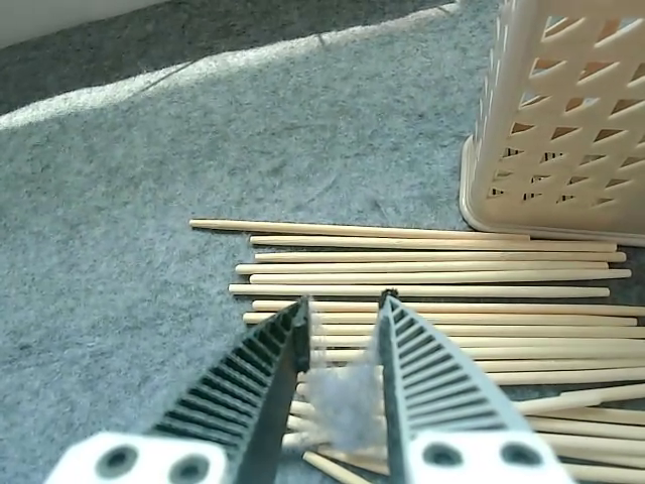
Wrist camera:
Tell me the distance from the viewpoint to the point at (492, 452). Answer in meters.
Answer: 0.074 m
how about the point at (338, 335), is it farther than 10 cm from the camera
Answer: Yes
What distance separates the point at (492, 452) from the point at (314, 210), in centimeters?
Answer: 20.6 cm
